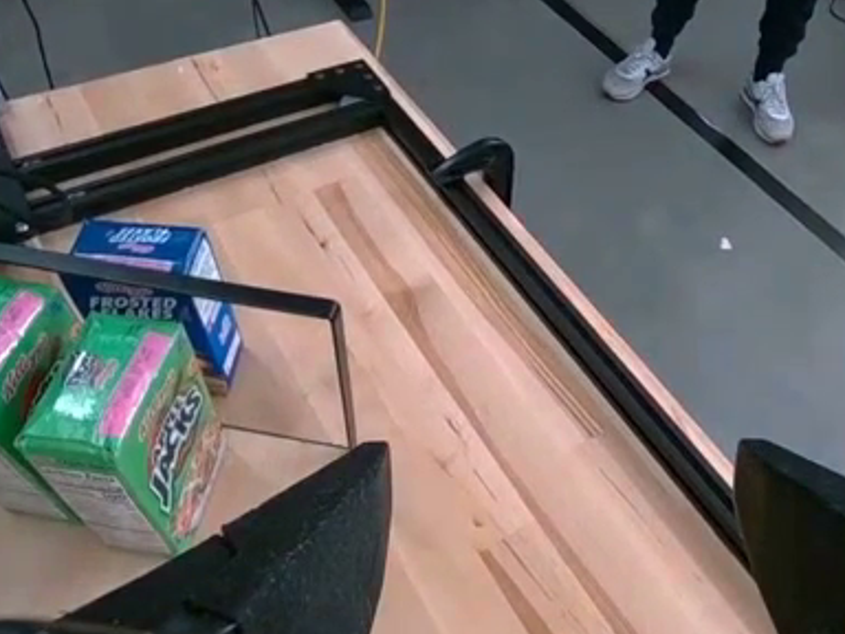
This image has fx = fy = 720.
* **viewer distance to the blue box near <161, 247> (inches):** 16.2
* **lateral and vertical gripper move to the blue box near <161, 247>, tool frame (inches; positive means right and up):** (-8.2, -1.4)
